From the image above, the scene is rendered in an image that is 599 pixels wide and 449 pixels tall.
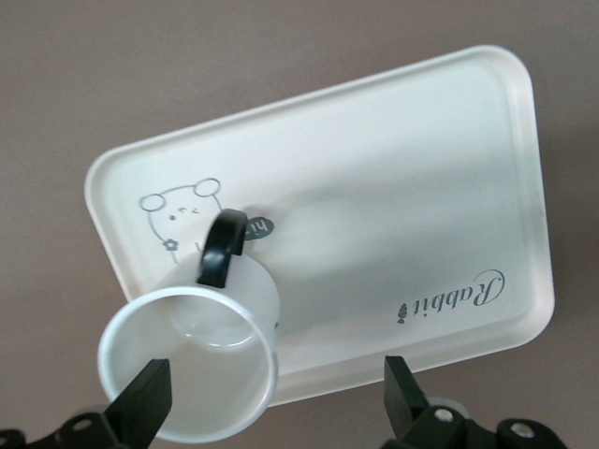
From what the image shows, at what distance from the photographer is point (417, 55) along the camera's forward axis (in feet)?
0.780

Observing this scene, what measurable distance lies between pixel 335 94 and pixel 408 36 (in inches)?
2.34

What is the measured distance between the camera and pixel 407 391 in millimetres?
120

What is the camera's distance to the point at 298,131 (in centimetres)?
24.7

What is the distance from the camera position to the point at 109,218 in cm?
25.8

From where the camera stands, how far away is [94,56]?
0.236 meters

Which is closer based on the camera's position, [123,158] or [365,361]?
[123,158]

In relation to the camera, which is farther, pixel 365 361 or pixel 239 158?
pixel 365 361

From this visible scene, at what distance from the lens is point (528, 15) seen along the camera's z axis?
23.3cm

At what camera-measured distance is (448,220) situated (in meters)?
0.265

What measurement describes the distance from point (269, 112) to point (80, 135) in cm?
13.1

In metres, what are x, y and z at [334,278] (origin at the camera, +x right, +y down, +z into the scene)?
(0.024, 0.038, 0.274)

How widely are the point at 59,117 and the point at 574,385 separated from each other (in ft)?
1.463

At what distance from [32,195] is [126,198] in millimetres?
68

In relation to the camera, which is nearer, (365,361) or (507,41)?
(507,41)

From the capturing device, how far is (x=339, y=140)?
24.9cm

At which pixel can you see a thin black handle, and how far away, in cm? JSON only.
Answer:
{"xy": [222, 247], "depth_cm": 19.3}

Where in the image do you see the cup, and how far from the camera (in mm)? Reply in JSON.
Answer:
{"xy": [192, 369], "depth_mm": 249}

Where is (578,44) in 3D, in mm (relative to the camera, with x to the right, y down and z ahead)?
(182, -121, 237)
